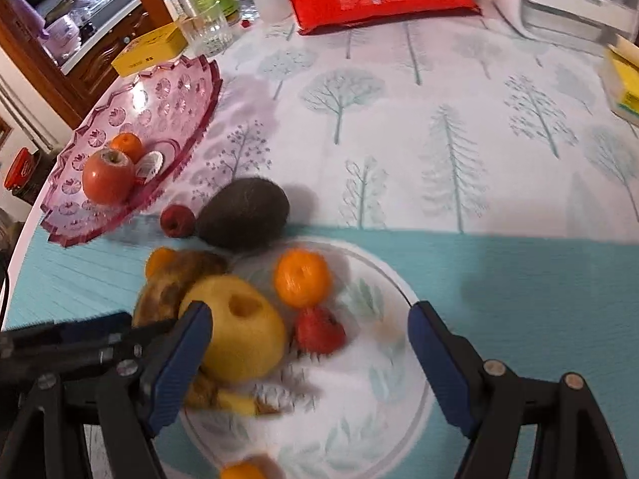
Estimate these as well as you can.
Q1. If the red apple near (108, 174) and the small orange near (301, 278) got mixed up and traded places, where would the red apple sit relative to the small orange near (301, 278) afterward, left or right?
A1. right

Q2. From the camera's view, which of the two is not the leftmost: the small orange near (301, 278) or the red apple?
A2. the small orange

